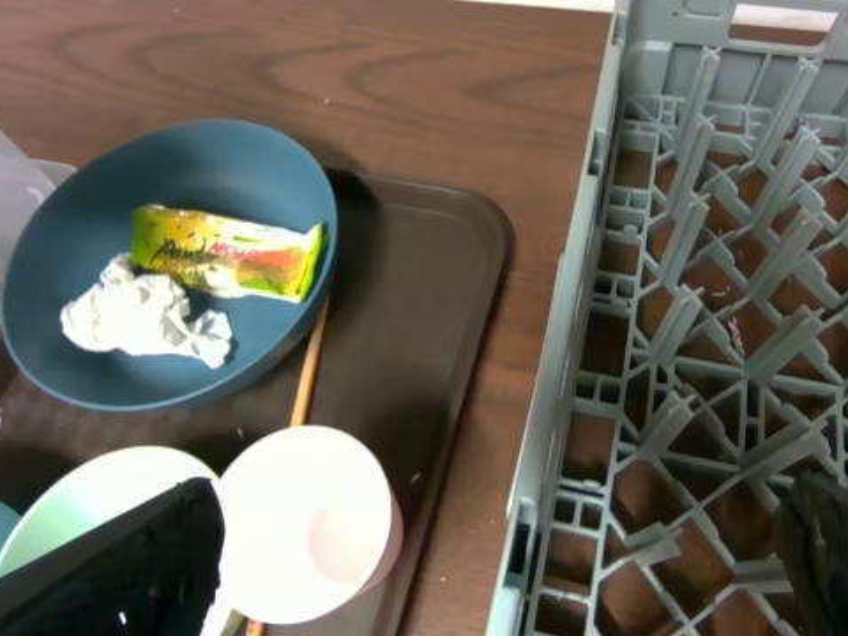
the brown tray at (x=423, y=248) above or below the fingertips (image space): above
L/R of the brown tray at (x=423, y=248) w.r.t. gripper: left
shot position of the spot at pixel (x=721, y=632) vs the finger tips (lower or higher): lower
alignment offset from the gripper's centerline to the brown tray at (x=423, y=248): left by 1.9 inches; down by 1.9 inches
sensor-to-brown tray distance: 15.3 inches
